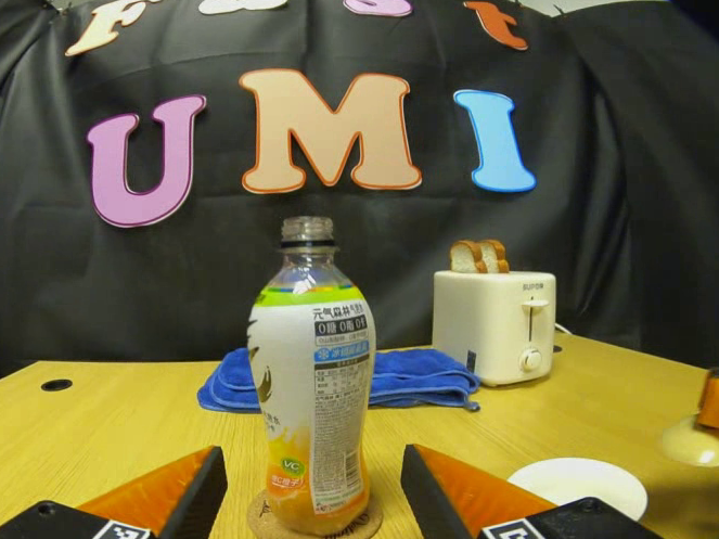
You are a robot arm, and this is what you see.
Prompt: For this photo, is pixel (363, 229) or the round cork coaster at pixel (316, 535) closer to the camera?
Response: The round cork coaster at pixel (316, 535) sits closer.

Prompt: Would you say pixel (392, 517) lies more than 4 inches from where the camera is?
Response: Yes.

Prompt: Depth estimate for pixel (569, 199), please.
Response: It's about 729 millimetres away.

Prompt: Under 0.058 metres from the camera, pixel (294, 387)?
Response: No.

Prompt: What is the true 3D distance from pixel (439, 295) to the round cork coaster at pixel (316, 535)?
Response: 436 millimetres

